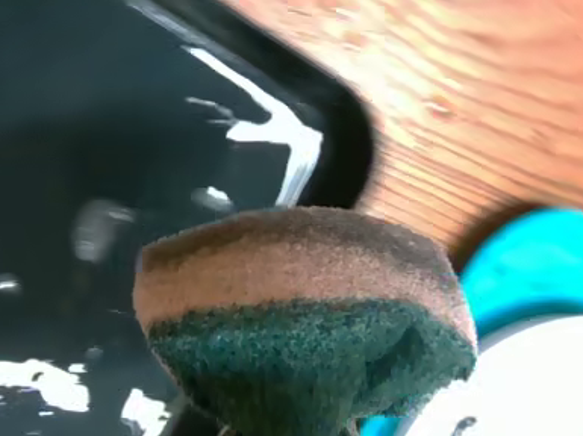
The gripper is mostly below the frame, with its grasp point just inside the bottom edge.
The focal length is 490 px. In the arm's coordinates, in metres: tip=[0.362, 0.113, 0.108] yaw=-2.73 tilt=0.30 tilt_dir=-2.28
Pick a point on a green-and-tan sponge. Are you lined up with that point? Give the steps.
Green-and-tan sponge: at (303, 330)
Where the gripper would land: (212, 253)
Offset right in the picture ≈ -0.002 m
Offset up in the picture ≈ 0.029 m (measured parallel to the ground, though from here the point appears below the landing spot)
Picture right, in the arm's axes = (cos(yaw), sin(yaw)) = (cos(-2.73), sin(-2.73)) = (-0.916, -0.400)
Picture up, in the arm's axes = (-sin(yaw), cos(yaw)) = (0.400, -0.916)
Move = offset right · picture right + offset up · picture up = -0.002 · (-0.916, -0.400) + 0.029 · (0.400, -0.916) = (0.013, -0.026) m
Goal = tip + move = (0.362, 0.113) + (0.013, -0.026) = (0.375, 0.087) m
Length of the move = √(0.013² + (-0.026)²) = 0.029 m
Lined up (within 0.02 m)? 0.029 ≥ 0.02, so no
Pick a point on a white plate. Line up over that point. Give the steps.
White plate: at (561, 406)
Where the gripper would land: (212, 253)
Offset right in the picture ≈ 0.188 m
Offset up in the picture ≈ -0.102 m
Picture right, in the arm's axes = (cos(yaw), sin(yaw)) = (cos(-2.73), sin(-2.73)) = (-0.916, -0.400)
Picture up, in the arm's axes = (-sin(yaw), cos(yaw)) = (0.400, -0.916)
Move = offset right · picture right + offset up · picture up = 0.188 · (-0.916, -0.400) + (-0.102) · (0.400, -0.916) = (-0.213, 0.018) m
Goal = tip + move = (0.362, 0.113) + (-0.213, 0.018) = (0.149, 0.131) m
Length of the move = √((-0.213)² + 0.018²) = 0.214 m
Lined up already (within 0.02 m)? 0.214 ≥ 0.02, so no
